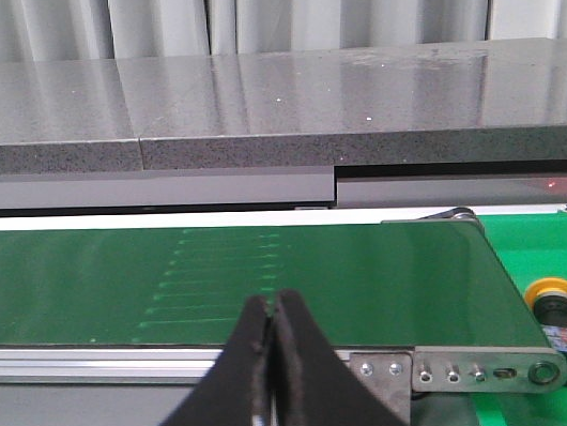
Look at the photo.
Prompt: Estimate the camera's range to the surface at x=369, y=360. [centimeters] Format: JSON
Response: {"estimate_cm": 30.0}

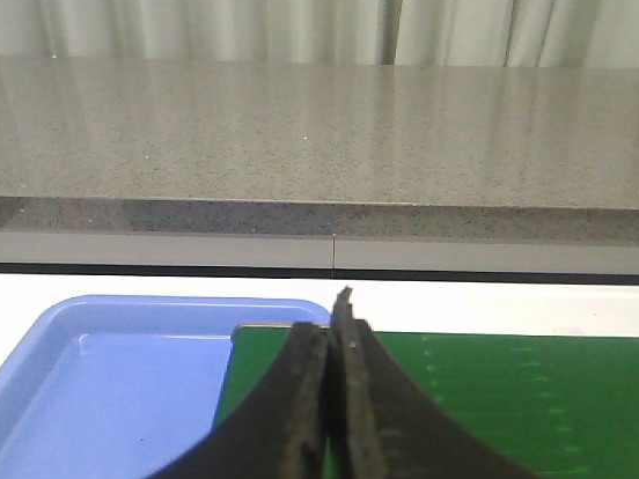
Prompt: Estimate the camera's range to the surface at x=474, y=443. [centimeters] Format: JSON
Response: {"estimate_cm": 6.8}

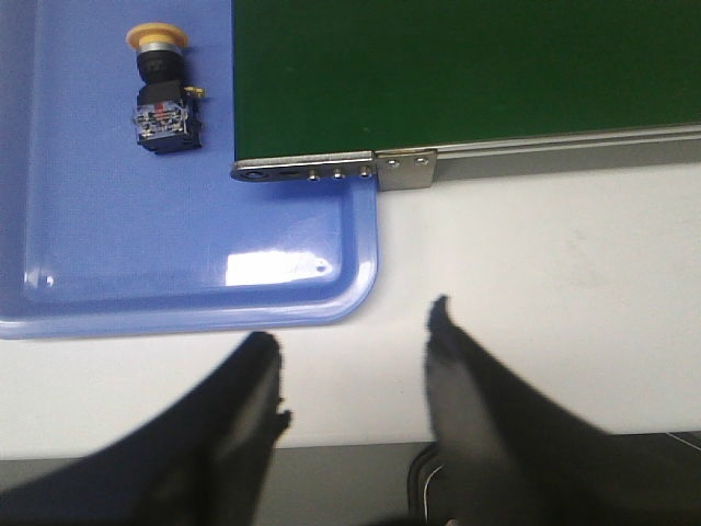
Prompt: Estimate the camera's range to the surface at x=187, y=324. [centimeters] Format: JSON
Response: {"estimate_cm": 32.2}

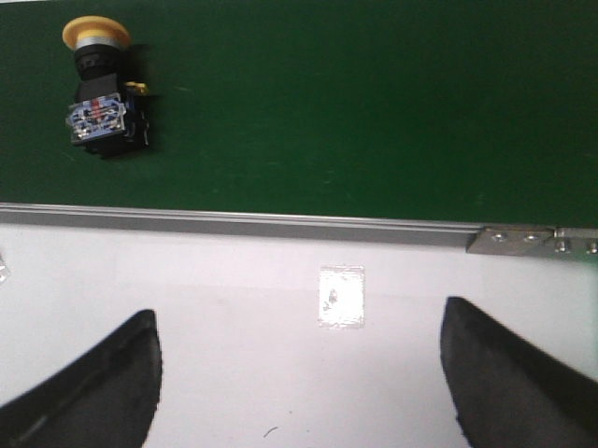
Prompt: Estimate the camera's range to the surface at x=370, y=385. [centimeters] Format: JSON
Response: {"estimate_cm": 29.7}

